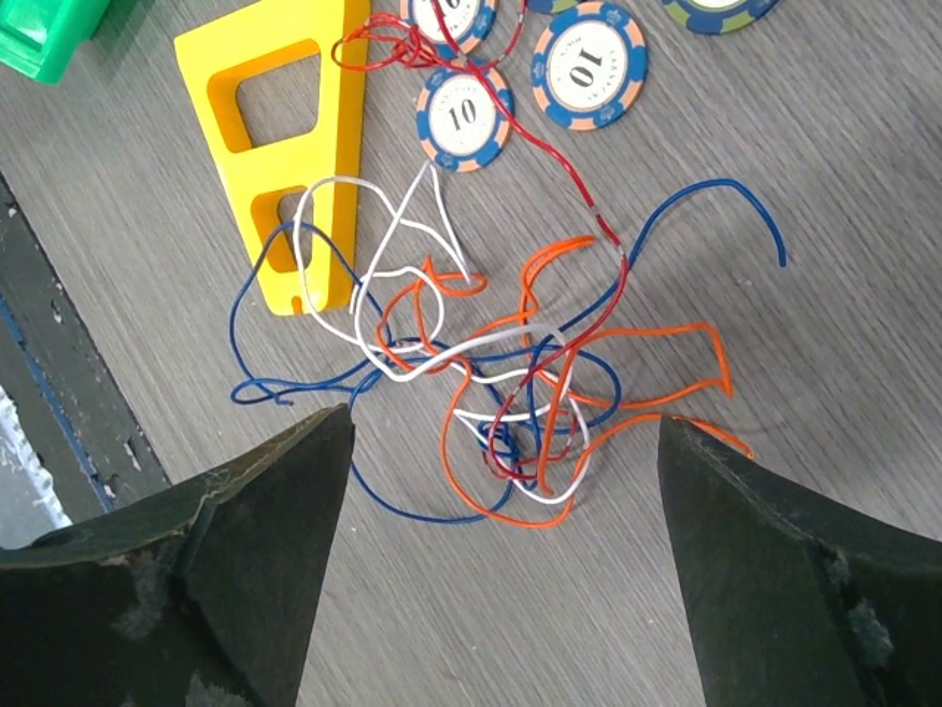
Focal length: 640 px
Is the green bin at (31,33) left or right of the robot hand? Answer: left
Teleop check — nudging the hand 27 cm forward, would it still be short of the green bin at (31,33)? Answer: nope
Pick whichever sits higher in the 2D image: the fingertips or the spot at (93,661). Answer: the fingertips
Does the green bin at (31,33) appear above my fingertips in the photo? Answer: yep
